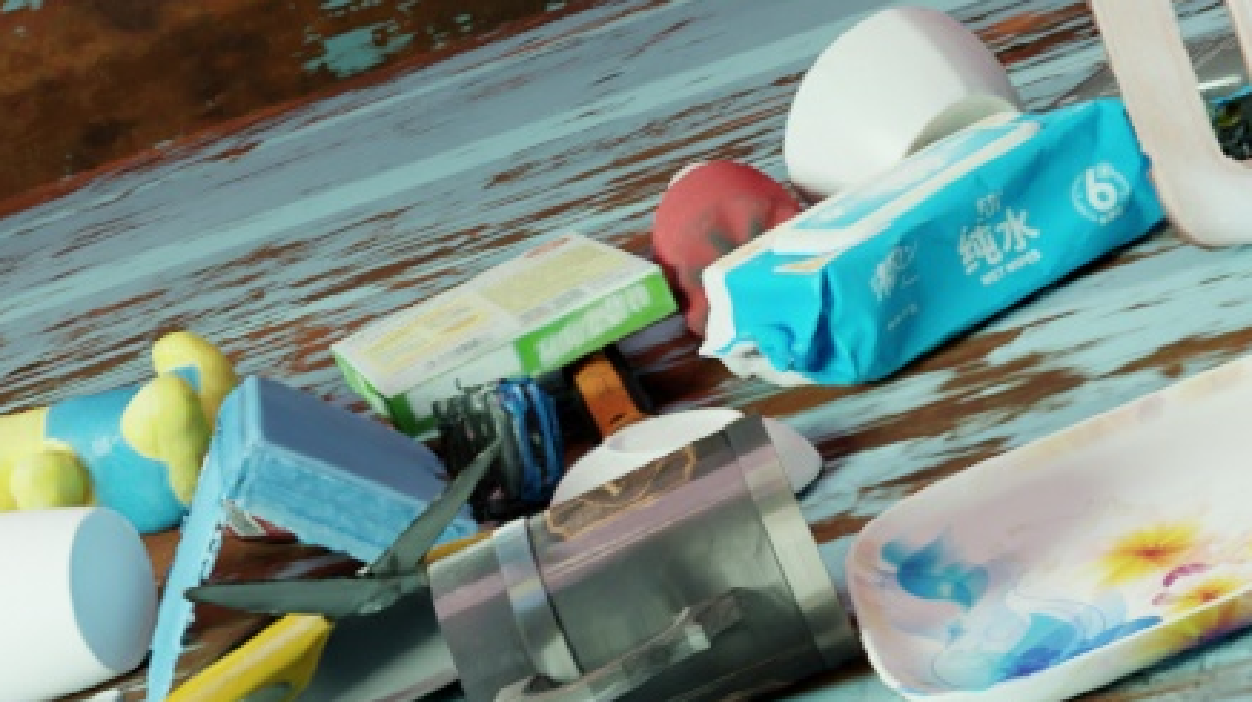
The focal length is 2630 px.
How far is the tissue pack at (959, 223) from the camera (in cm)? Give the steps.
Edge pixels: (704, 355), (1136, 135)
Actual size across the view ≈ 20.8 cm
Apparent size = √((1136 − 704)² + (355 − 135)²) = 485 px
Distance = focal length × actual size ÷ apparent size = 2630 × 20.8 ÷ 485 = 112.8 cm
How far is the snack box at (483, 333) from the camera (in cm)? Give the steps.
Edge pixels: (359, 395), (649, 261)
Actual size across the view ≈ 14.7 cm
Apparent size = √((649 − 359)² + (395 − 261)²) = 319 px
Distance = focal length × actual size ÷ apparent size = 2630 × 14.7 ÷ 319 = 121.2 cm
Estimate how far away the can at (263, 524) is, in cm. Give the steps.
Edge pixels: (347, 411), (228, 535)
Actual size across the view ≈ 7.6 cm
Apparent size = √((347 − 228)² + (535 − 411)²) = 172 px
Distance = focal length × actual size ÷ apparent size = 2630 × 7.6 ÷ 172 = 116.2 cm
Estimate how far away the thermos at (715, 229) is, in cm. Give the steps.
Edge pixels: (796, 192), (687, 327)
Actual size across the view ≈ 8.5 cm
Apparent size = √((796 − 687)² + (327 − 192)²) = 174 px
Distance = focal length × actual size ÷ apparent size = 2630 × 8.5 ÷ 174 = 128.5 cm
